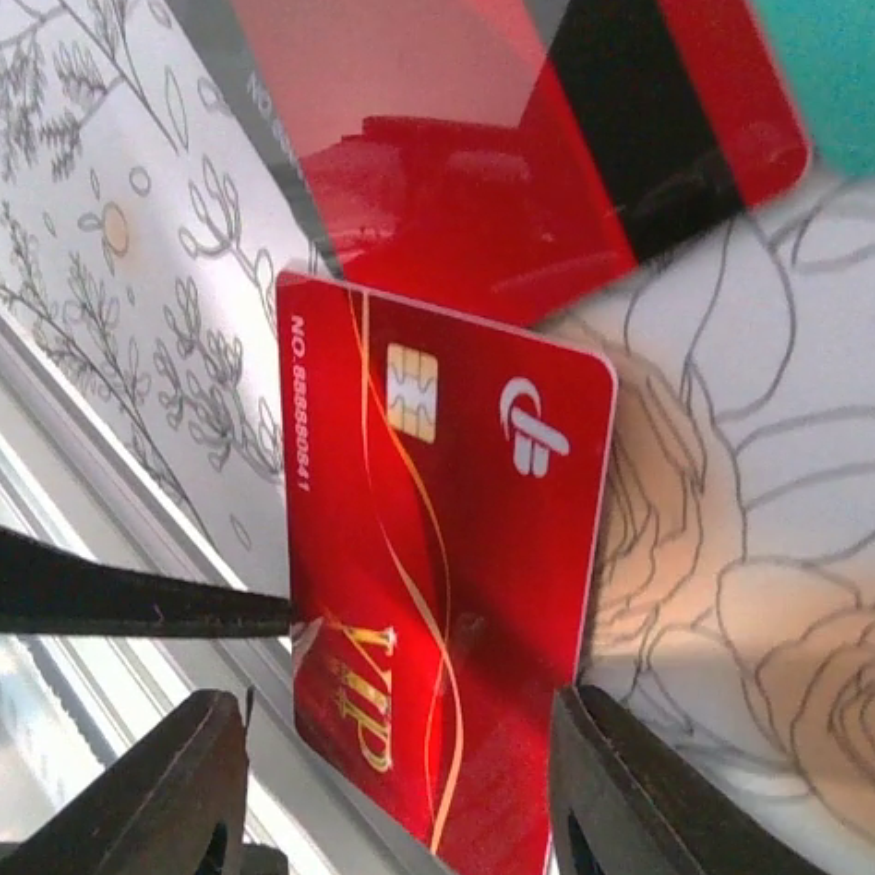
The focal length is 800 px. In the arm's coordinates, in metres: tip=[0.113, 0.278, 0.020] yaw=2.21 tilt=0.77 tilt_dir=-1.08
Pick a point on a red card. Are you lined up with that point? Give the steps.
Red card: at (449, 412)
Going straight down, the gripper lands at: (481, 679)
Gap right in the picture ≈ -0.005 m
Gap up in the picture ≈ 0.036 m
Picture right, in the arm's axes = (cos(yaw), sin(yaw)) = (cos(2.21), sin(2.21)) = (-0.597, 0.803)
Picture up, in the arm's axes = (-sin(yaw), cos(yaw)) = (-0.803, -0.597)
Move = gap right × picture right + gap up × picture up = -0.005 × (-0.597, 0.803) + 0.036 × (-0.803, -0.597) = (-0.026, -0.026) m
Target = tip + move = (0.113, 0.278) + (-0.026, -0.026) = (0.087, 0.252) m
Distance to move = √((-0.026)² + (-0.026)²) = 0.037 m
Lined up (within 0.02 m)? 0.037 ≥ 0.02, so no
